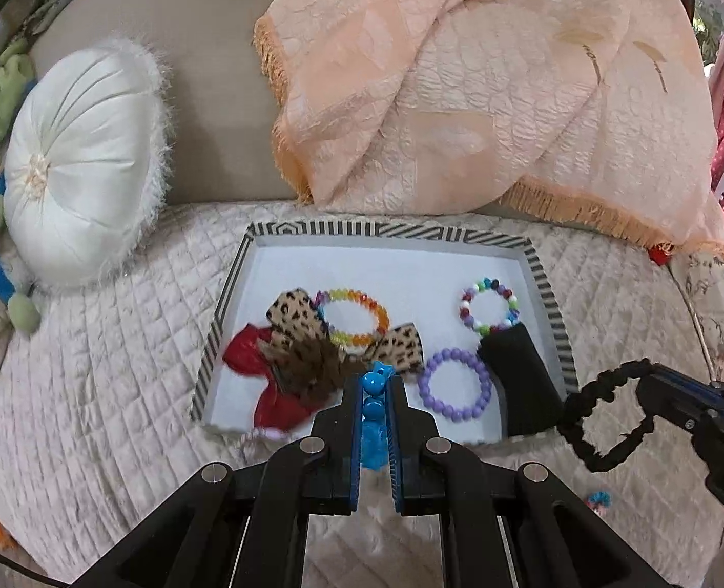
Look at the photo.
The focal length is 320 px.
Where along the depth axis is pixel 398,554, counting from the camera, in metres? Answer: 0.176 m
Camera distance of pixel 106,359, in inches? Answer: 10.7 in
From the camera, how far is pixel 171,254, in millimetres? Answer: 370 mm
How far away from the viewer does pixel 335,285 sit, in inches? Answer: 13.0 in
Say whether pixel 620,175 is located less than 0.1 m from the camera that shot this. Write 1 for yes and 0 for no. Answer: 0
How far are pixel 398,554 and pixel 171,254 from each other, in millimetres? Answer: 425 mm
